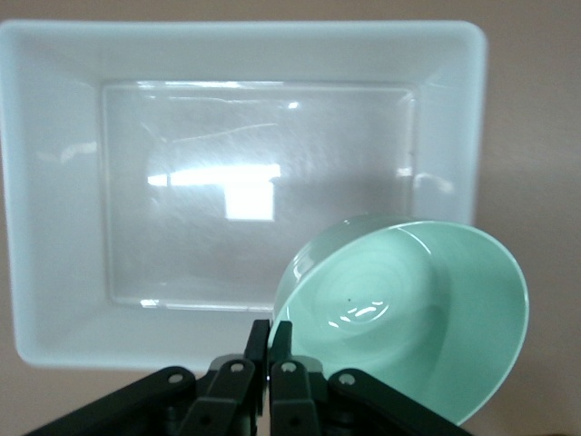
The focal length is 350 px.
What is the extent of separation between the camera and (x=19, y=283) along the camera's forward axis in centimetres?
25.0

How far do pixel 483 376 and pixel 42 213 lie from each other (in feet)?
1.029

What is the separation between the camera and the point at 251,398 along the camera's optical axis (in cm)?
11.1

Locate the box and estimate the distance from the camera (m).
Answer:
(54, 183), 0.280 m

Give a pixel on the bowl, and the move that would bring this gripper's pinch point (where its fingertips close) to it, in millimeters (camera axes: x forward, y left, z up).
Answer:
[408,309], offset (42, -78, 11)

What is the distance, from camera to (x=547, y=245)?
0.330 metres

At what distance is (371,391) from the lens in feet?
0.341

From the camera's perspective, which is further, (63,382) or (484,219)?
(63,382)

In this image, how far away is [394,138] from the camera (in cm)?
32.4

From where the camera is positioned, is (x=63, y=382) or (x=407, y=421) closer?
(x=407, y=421)

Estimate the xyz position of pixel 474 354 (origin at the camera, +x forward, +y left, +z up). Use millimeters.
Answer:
(177, -92, -67)

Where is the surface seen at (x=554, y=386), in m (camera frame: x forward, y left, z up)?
(0.346, -0.258, -0.163)

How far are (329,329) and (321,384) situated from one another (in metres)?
0.092

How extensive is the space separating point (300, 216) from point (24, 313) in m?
0.231

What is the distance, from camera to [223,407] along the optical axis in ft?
0.299

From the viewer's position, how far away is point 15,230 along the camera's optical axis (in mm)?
246

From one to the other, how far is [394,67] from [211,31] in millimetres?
146

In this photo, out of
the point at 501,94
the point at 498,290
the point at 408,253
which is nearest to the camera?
the point at 498,290

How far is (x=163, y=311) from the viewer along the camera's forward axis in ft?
1.138
